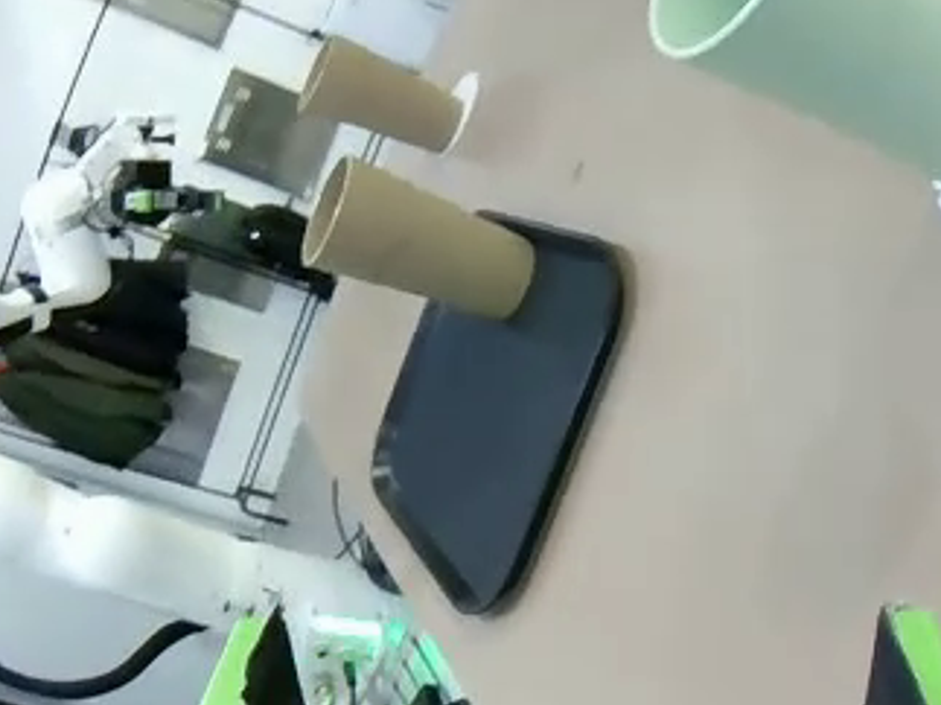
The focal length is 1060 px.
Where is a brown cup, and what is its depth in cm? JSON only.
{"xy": [388, 234], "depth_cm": 72.3}
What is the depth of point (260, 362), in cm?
450.9
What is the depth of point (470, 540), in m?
0.734
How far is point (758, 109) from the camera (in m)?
0.587
